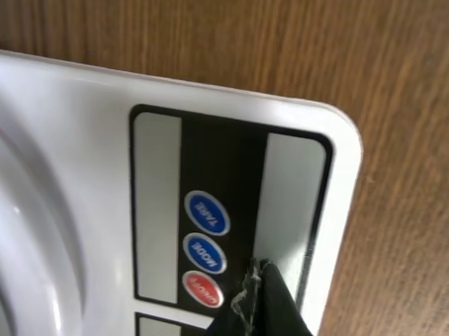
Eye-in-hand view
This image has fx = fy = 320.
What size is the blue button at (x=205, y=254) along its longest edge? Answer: about 0.6 inches
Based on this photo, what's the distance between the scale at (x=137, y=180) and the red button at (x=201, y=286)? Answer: about 1.5 inches
